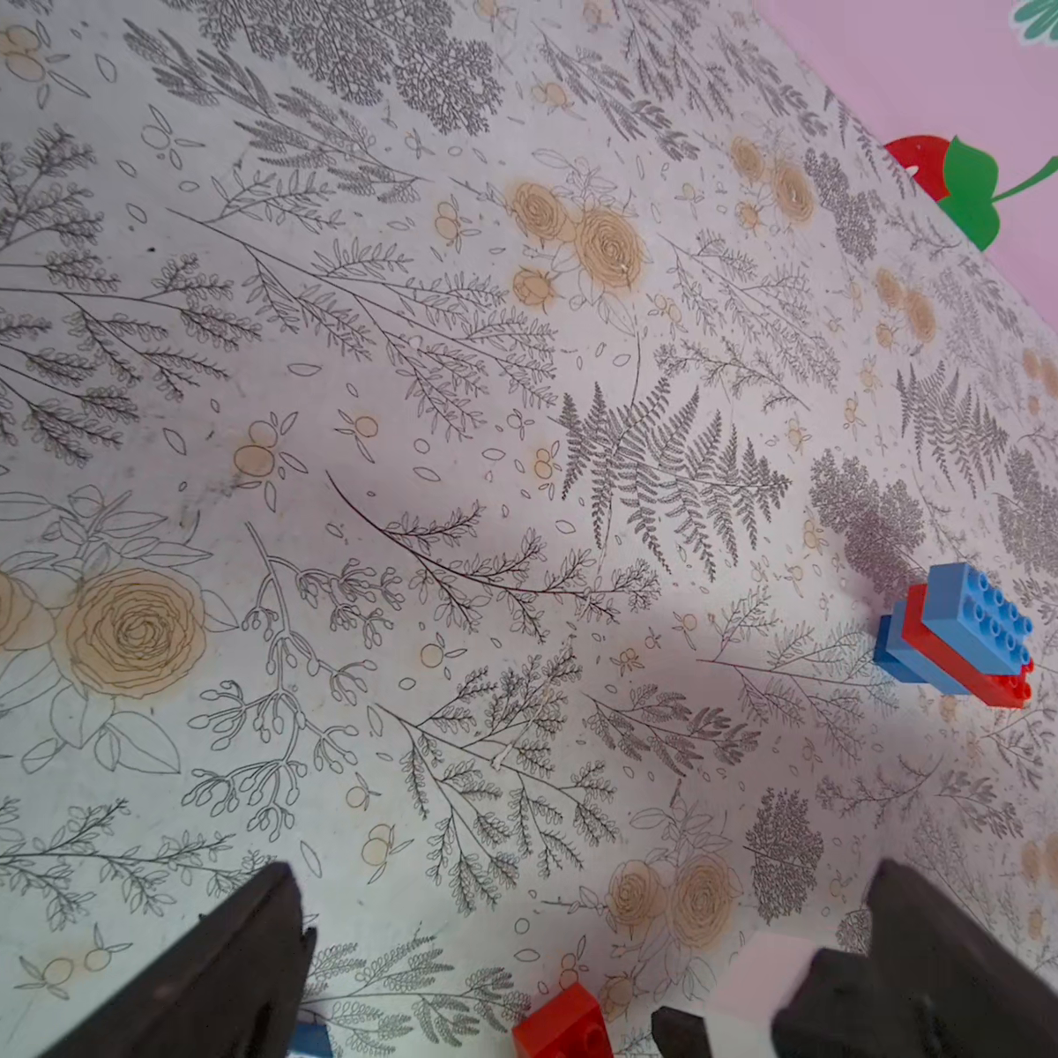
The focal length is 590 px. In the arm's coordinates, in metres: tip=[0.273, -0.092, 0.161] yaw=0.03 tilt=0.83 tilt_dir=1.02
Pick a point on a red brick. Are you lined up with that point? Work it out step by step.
Red brick: pixel (562, 1020)
Where the gripper would land if lowered straight down: (394, 767)
Gap right in the image ≈ 0.067 m
Gap up in the image ≈ -0.092 m
Image right, in the arm's axes = (cos(yaw), sin(yaw)) = (cos(0.03), sin(0.03)) = (1.000, 0.030)
Image up, in the arm's axes = (-sin(yaw), cos(yaw)) = (-0.030, 1.000)
Move = gap right * image right + gap up * image up = 0.067 * (1.000, 0.030) + (-0.092) * (-0.030, 1.000) = (0.070, -0.090) m
Goal = tip + move = (0.273, -0.092) + (0.070, -0.090) = (0.343, -0.182) m
Length of the move = sqrt(0.070^2 + (-0.090)^2) = 0.114 m
Lined up (within 0.02 m)? 0.114 >= 0.02, so no
